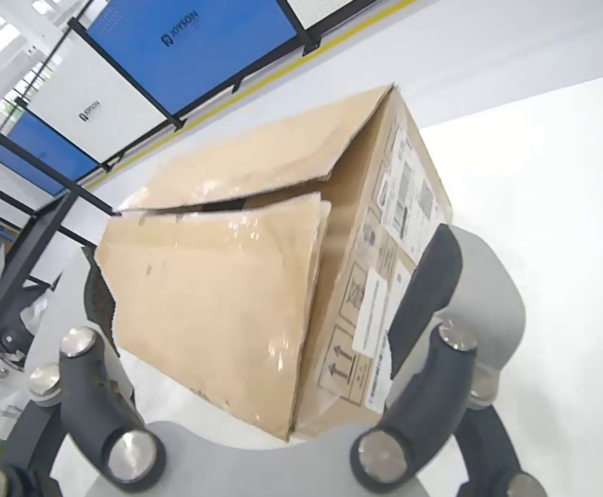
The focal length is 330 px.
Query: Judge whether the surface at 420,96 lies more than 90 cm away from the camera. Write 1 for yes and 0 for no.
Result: 1
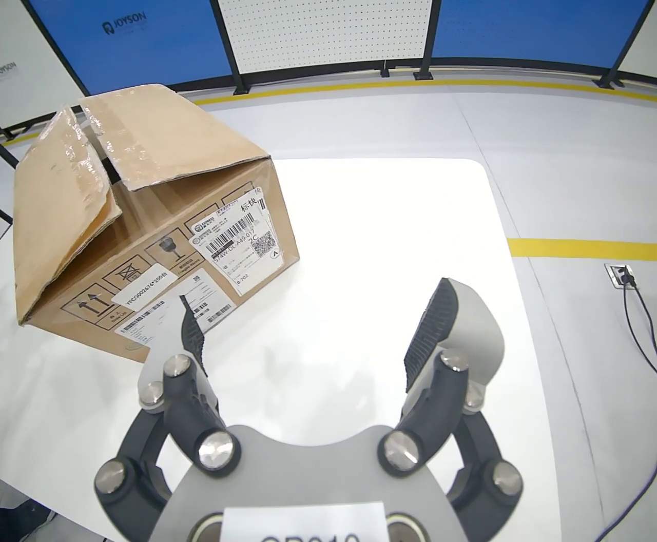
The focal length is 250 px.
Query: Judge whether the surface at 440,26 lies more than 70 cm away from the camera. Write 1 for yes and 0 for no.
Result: 1
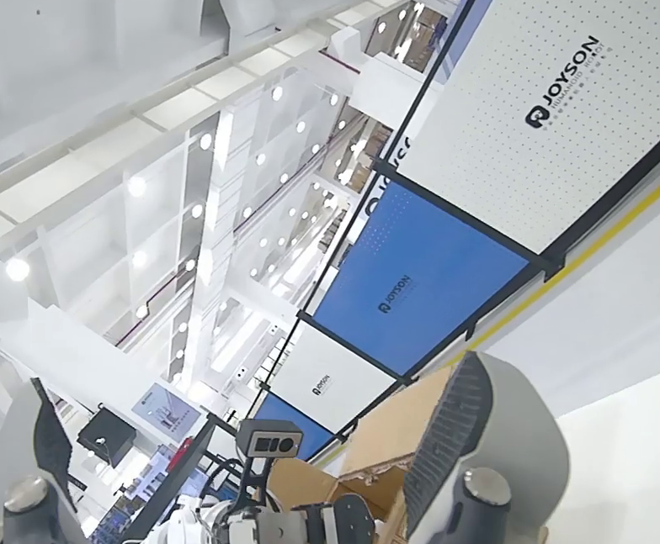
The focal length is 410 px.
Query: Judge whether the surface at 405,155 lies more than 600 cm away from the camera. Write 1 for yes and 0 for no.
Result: 0
